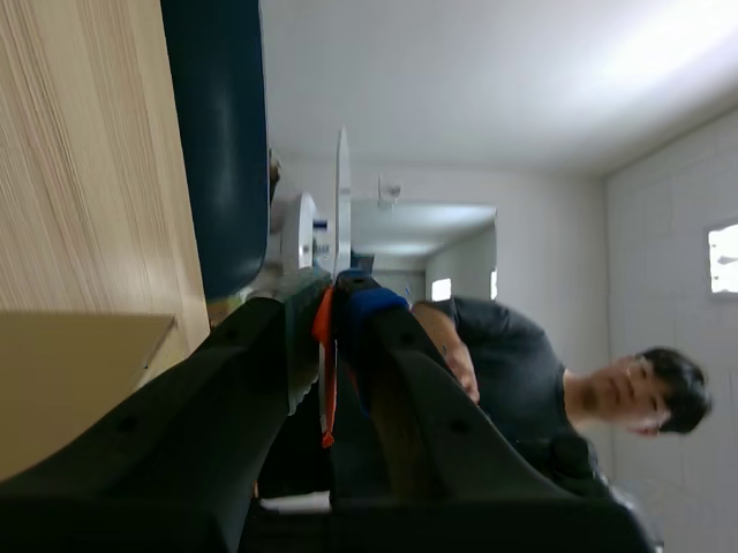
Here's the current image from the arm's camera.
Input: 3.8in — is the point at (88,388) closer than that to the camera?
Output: No
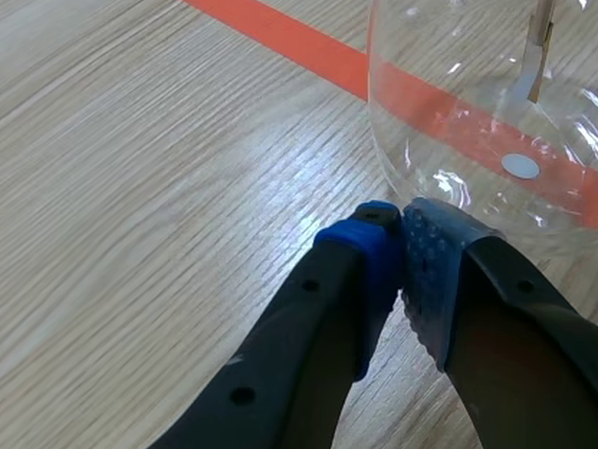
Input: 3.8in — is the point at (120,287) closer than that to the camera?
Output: No
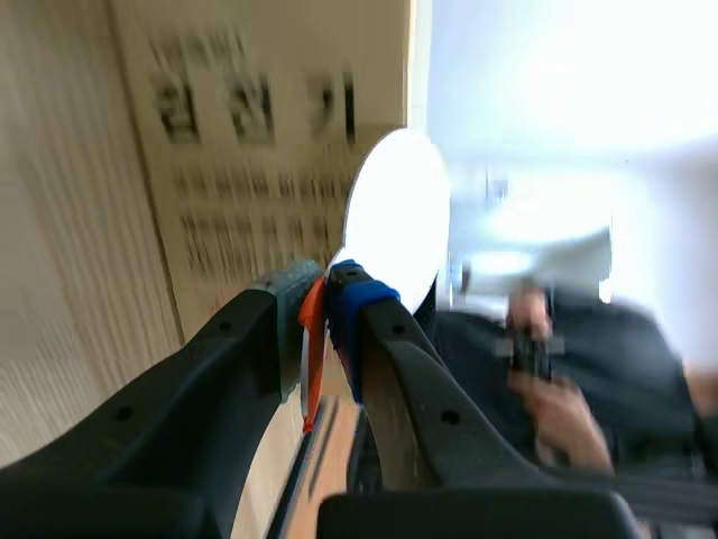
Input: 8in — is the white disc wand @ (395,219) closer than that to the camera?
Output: Yes
